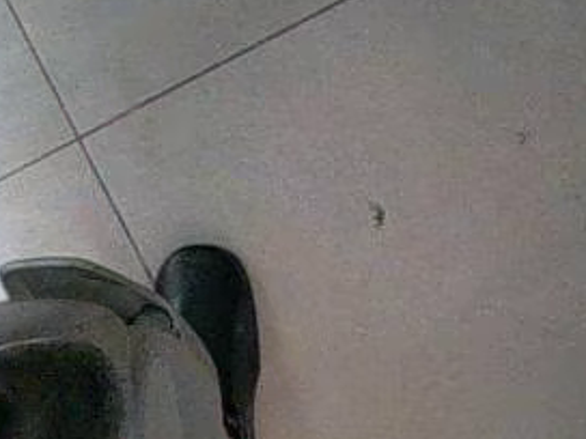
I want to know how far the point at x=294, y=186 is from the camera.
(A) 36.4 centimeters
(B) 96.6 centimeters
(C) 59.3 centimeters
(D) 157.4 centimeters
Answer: C
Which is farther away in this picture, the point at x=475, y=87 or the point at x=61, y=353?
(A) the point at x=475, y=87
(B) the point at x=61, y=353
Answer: A
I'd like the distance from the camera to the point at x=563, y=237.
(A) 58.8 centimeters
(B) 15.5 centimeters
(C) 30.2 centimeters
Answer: A
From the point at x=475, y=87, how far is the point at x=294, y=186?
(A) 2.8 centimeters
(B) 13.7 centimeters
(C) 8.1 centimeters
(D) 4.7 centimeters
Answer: B
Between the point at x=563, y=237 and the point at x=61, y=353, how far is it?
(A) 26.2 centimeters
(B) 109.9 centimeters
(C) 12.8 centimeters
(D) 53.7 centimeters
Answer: D
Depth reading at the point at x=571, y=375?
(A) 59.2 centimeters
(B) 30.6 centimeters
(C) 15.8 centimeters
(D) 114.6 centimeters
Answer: A
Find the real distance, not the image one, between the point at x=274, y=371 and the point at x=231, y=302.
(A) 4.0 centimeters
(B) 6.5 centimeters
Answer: B
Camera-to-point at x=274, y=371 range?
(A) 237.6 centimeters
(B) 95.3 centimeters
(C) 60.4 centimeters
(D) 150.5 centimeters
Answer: C
